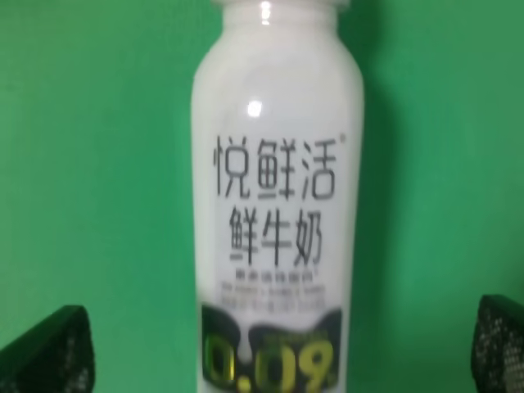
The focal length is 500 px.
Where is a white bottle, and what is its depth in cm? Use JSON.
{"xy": [277, 114], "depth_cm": 14.6}
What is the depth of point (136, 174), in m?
0.205
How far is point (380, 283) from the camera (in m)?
0.221
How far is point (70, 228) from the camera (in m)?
0.208
